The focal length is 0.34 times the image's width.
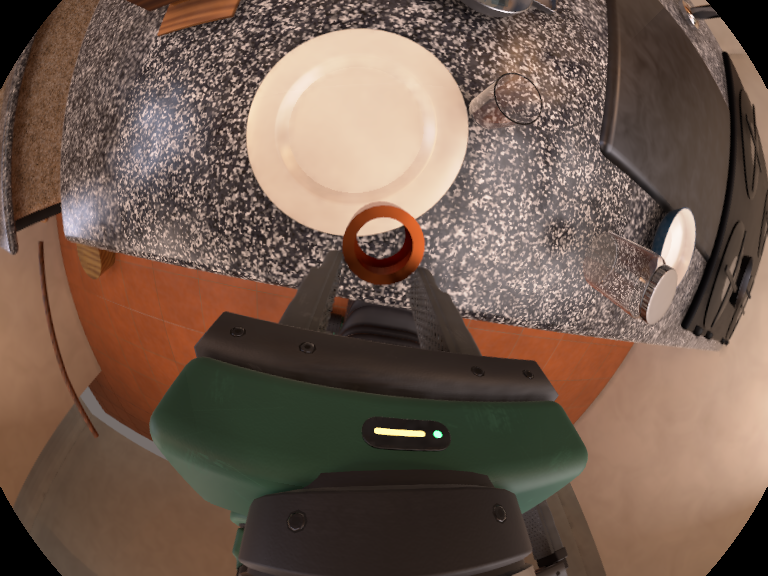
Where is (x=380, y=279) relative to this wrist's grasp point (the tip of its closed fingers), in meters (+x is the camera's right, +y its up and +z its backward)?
(0.002, -0.004, 0.003)

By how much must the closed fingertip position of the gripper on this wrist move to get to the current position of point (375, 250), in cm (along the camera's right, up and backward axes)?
(-0.7, 4.2, -16.9)

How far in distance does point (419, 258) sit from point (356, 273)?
0.147 feet

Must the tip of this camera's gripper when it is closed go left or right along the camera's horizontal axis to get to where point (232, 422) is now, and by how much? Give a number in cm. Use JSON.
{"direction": "left", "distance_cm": 2.4}

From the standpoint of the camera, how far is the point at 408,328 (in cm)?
76.3

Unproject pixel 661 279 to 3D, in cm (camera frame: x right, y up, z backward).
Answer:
(38.2, 1.2, -21.1)

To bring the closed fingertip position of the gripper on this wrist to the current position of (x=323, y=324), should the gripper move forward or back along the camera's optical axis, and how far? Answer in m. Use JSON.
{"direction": "back", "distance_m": 0.077}

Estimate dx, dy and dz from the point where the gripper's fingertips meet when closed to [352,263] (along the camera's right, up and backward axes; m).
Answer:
(-0.017, 0.007, 0.009)

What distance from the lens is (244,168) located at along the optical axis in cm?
29.4

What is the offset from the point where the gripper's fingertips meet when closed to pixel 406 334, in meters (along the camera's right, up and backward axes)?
(0.069, -0.142, -0.544)

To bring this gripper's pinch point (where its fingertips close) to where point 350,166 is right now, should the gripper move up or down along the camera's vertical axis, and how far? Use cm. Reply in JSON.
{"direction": "up", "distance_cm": 14.2}

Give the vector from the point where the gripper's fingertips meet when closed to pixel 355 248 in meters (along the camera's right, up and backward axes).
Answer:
(-0.019, 0.023, -0.028)

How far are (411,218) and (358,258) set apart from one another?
6.7 cm

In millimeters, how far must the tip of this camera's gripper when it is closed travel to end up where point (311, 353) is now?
124

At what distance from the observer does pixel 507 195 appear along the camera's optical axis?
1.061 ft

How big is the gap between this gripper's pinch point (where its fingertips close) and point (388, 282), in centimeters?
1.0

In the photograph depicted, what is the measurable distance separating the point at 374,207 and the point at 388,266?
68 mm

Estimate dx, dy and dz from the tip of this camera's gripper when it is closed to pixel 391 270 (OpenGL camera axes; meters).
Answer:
(0.011, 0.005, -0.025)

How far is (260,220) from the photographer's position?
1.075 ft

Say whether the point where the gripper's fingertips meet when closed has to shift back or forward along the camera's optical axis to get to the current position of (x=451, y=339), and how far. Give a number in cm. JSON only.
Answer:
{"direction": "back", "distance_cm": 7.8}
